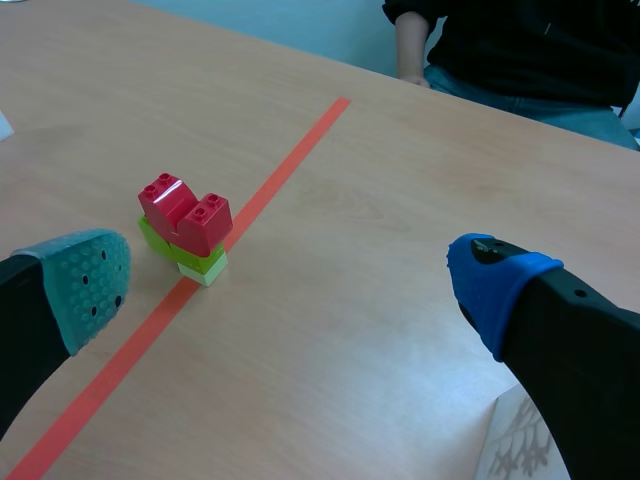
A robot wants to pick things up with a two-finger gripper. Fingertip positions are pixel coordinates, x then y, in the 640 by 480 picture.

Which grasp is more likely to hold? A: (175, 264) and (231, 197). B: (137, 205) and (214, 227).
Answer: A

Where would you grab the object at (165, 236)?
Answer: [[139, 208], [234, 239]]

